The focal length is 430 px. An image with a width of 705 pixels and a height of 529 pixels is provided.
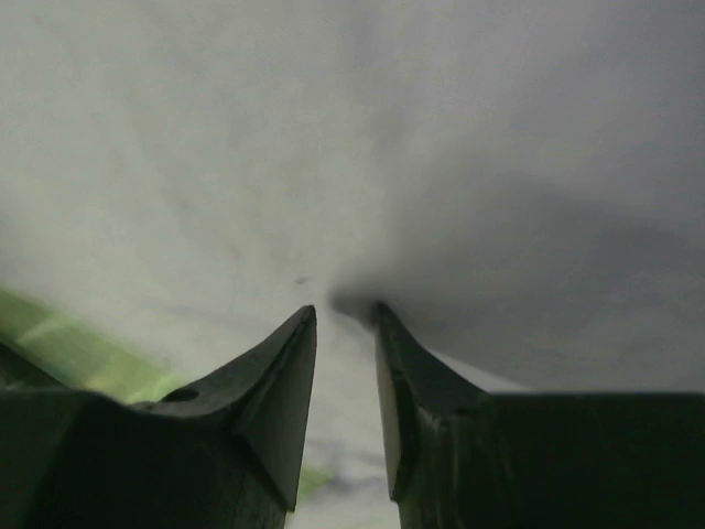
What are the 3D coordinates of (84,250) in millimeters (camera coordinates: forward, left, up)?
(225, 145, 6)

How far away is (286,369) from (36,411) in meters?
0.064

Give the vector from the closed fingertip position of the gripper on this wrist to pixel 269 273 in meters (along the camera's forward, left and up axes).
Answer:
(0.016, 0.030, 0.014)

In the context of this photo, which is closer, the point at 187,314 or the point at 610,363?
the point at 610,363

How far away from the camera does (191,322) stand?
214 mm

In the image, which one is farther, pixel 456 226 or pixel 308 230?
pixel 308 230

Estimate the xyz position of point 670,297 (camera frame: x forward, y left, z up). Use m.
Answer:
(0.103, -0.074, -0.008)

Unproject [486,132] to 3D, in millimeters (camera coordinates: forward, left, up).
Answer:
(102, -29, 30)

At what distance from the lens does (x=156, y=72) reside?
136 mm

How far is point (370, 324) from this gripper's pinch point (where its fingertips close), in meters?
0.012

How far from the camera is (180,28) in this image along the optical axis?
123 mm

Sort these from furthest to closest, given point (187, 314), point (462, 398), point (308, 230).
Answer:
point (187, 314), point (308, 230), point (462, 398)

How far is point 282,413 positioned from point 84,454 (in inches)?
2.34

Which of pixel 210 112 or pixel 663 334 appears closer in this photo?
pixel 663 334

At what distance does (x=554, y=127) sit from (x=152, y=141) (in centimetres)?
13.2

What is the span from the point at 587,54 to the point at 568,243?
4.3 cm

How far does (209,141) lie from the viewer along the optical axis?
0.142 metres

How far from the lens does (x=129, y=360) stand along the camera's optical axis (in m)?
0.283

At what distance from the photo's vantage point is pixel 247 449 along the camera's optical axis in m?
0.064

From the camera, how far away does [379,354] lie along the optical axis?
0.460ft

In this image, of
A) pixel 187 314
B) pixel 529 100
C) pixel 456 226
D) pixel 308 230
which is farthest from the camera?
pixel 187 314

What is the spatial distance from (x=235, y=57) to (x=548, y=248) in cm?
9.9

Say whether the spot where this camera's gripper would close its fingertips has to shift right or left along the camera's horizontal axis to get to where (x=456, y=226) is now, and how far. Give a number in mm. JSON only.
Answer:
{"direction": "right", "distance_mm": 31}

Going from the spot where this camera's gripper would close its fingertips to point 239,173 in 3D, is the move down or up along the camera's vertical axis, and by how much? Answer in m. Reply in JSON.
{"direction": "up", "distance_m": 0.048}

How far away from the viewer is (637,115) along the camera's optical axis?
8.7 cm

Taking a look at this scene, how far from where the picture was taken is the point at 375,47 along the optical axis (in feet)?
0.335

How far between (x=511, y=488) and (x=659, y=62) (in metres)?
0.087
